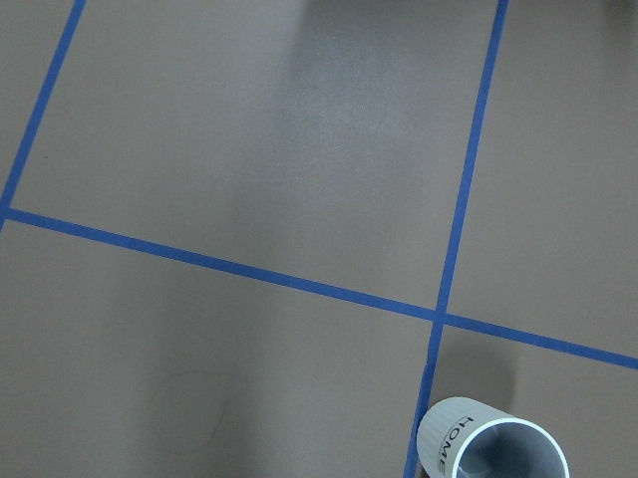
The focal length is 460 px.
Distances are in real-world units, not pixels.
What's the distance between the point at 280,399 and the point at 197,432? 7.3 centimeters
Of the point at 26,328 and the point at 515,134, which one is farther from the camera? The point at 515,134
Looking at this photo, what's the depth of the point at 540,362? 41.6 centimeters
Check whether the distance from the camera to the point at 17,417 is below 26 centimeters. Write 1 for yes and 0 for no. 0
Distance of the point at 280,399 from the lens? 39.3 centimeters
